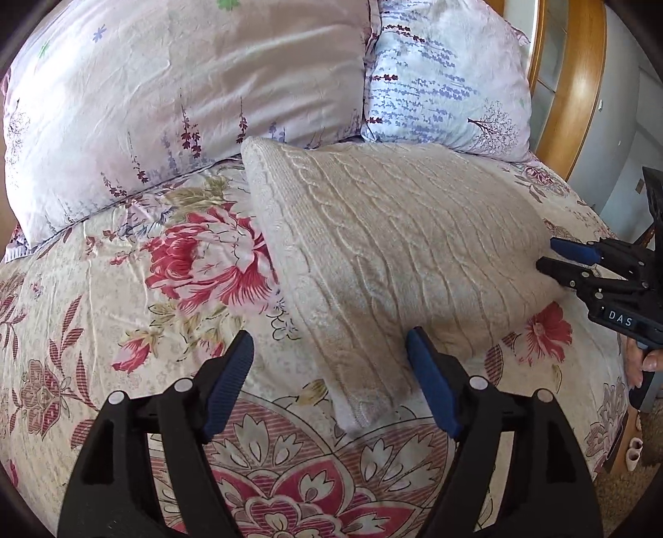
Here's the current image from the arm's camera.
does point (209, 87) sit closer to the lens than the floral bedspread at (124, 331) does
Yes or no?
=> No
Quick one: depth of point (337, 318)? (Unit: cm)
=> 9.8 cm
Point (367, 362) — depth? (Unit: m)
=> 0.092 m
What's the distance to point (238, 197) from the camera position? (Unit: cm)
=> 22.2 cm
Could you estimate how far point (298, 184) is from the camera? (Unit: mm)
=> 137 mm
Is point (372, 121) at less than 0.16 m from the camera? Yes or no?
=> No
